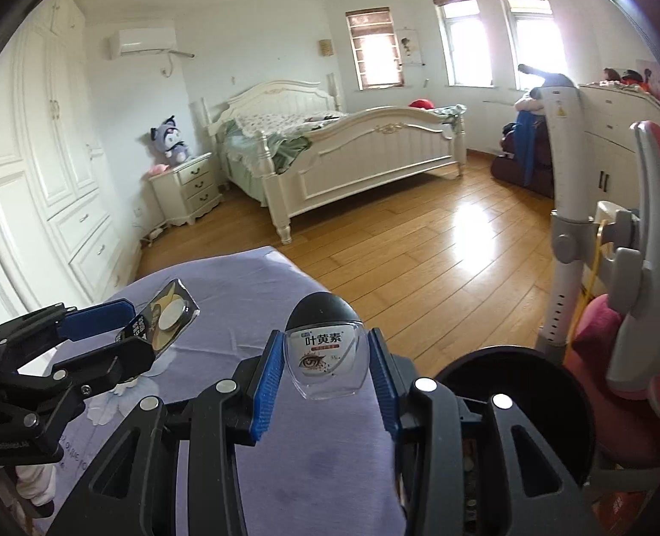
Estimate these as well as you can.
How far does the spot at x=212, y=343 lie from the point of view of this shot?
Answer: 26 cm
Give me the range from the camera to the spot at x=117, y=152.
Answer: 169 cm
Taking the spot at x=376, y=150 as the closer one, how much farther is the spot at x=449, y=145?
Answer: 33 cm
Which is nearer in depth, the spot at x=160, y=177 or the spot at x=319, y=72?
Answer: the spot at x=160, y=177
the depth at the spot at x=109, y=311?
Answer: 12 cm
